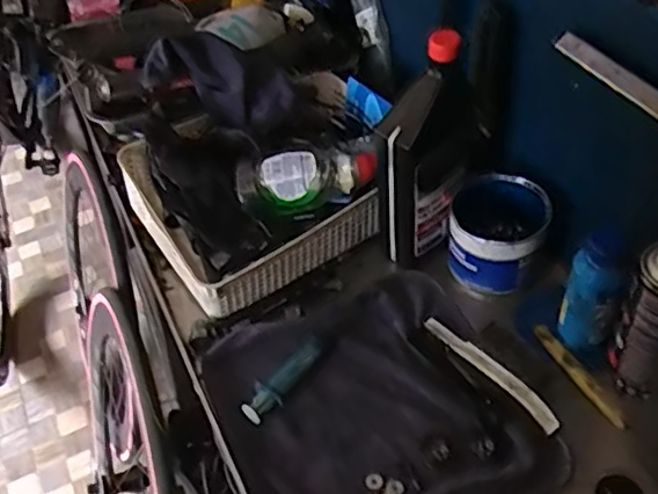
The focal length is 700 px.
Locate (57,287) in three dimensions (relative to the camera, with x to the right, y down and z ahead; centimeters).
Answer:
(-78.0, 11.5, 197.5)

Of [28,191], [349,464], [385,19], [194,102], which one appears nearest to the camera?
[349,464]

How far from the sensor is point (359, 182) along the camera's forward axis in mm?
784

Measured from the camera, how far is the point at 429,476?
629 mm

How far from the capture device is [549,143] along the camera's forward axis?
0.727 metres

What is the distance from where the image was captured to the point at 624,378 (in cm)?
66.0

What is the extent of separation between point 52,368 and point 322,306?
1.272 metres

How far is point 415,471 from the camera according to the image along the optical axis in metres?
0.632

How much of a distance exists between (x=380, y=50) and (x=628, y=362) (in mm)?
566

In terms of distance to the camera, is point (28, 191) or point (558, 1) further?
point (28, 191)

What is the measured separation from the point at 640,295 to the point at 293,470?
0.337 m

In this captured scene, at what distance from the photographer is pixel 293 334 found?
0.739 m

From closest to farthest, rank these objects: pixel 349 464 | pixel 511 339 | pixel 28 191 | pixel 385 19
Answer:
pixel 349 464
pixel 511 339
pixel 385 19
pixel 28 191

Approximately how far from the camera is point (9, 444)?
161.9 cm

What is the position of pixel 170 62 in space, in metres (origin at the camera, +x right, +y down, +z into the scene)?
(-0.199, -0.233, 0.871)

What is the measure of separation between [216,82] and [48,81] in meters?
0.438

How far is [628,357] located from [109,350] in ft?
3.185

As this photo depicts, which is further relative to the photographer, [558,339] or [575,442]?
[558,339]

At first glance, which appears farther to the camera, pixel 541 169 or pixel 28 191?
pixel 28 191

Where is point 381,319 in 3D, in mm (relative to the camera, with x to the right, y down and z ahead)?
(56, 77, 748)

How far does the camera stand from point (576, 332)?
0.690 metres

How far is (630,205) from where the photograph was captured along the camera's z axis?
637mm

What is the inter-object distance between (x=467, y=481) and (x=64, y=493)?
3.912 feet
